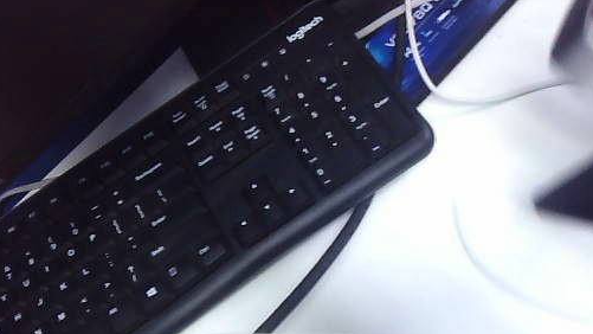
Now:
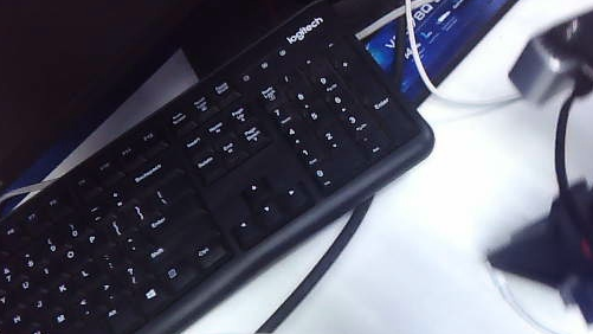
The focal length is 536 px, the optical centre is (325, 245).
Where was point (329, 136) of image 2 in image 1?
[329, 135]
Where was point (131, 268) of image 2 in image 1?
[132, 266]
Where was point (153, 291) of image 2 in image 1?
[153, 290]
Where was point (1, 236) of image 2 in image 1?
[2, 234]
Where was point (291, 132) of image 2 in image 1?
[291, 130]
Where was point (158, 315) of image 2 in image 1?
[158, 313]
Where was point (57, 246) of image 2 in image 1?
[57, 244]
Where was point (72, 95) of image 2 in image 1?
[73, 93]
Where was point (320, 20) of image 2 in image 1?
[320, 19]
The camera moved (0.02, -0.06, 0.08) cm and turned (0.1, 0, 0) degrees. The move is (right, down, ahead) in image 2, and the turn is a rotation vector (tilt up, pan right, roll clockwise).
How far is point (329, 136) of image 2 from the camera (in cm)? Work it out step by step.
Same point in image 1: (329, 135)
Lens distortion: small
With the camera's turn undone = (329, 135) rotated by (-0.1, 0, 0) degrees = (329, 136)
Shift in x = 329 - 329 = 0 px, too small to triangulate
Depth by eye: about 36.0 cm
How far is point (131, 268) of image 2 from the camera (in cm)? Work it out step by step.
Same point in image 1: (132, 266)
Lens distortion: small
With the camera's turn undone = (132, 266) rotated by (-0.1, 0, 0) degrees = (132, 267)
Shift in x = 132 - 131 = 1 px, too small to triangulate
Depth by eye: about 36.3 cm
